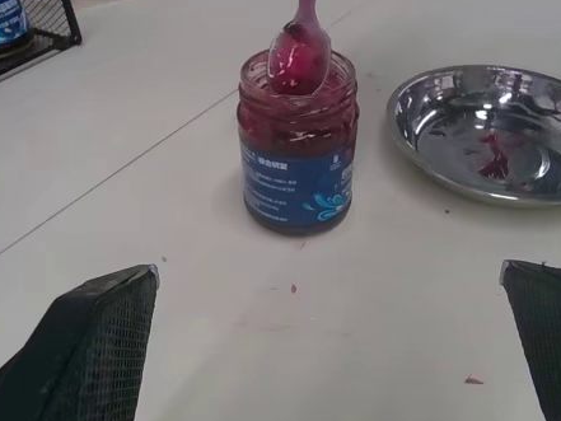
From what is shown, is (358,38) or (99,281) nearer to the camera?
(99,281)

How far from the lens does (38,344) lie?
0.216 ft

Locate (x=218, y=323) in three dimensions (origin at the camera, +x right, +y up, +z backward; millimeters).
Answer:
(-28, -50, -221)

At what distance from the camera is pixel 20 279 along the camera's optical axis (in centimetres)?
24.4

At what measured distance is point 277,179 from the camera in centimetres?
23.3

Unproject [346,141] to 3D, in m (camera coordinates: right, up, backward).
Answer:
(0.030, 0.031, -0.229)

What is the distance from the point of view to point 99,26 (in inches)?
18.31

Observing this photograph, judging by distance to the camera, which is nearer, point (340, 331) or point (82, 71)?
point (340, 331)

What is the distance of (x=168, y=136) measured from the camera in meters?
0.331

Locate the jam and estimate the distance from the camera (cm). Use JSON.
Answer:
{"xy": [295, 98], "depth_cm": 21.1}

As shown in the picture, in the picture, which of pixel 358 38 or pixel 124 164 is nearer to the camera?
pixel 124 164

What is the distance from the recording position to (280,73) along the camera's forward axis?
0.702 feet

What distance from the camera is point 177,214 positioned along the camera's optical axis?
0.906 feet

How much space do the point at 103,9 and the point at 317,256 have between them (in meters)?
0.380

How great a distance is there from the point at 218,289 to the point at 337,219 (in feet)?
0.235

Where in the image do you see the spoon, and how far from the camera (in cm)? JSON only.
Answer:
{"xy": [303, 26], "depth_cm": 21.2}

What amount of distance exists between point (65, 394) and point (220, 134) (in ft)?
0.922

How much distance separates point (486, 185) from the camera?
28.5 cm

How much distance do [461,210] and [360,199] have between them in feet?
0.180
